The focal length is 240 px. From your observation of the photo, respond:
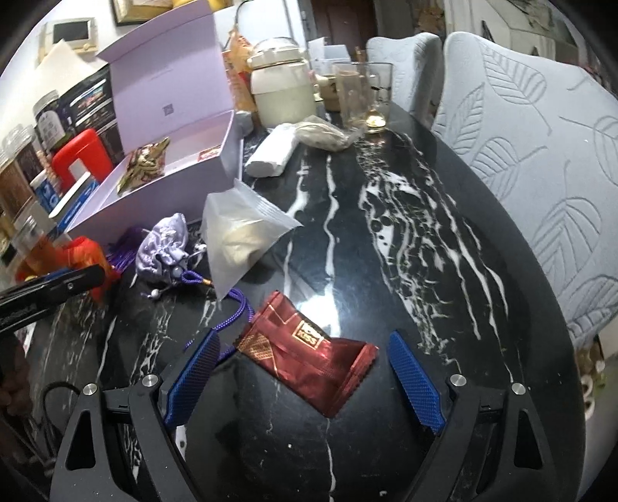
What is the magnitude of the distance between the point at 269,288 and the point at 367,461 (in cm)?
12.0

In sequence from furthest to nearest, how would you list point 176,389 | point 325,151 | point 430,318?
point 325,151
point 430,318
point 176,389

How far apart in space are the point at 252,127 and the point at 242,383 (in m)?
0.388

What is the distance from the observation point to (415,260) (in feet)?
0.494

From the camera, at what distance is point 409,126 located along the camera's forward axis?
31.6 cm

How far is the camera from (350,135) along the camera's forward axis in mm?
256

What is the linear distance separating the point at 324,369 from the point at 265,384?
0.111ft

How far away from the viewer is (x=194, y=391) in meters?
0.079

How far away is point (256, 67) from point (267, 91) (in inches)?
1.90

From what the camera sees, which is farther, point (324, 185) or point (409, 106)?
point (409, 106)

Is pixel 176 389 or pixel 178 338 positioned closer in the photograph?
pixel 176 389

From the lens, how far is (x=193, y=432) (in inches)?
3.85

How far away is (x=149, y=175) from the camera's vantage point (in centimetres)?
27.5

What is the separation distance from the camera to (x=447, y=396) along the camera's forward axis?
61mm

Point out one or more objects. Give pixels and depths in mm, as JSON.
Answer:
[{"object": "dark red sachet", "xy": [309, 348], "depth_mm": 113}]

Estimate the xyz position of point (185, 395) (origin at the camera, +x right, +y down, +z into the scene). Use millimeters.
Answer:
(-44, 49, 71)

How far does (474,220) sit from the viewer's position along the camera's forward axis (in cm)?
16.6

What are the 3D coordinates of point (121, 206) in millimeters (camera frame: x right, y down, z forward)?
(-181, -57, 180)
